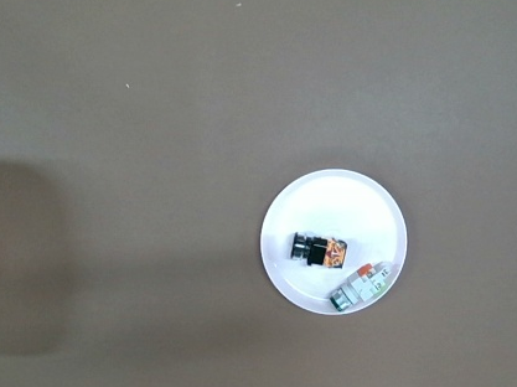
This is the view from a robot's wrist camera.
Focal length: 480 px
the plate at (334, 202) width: 18.4 centimetres
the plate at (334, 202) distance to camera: 61.1 centimetres
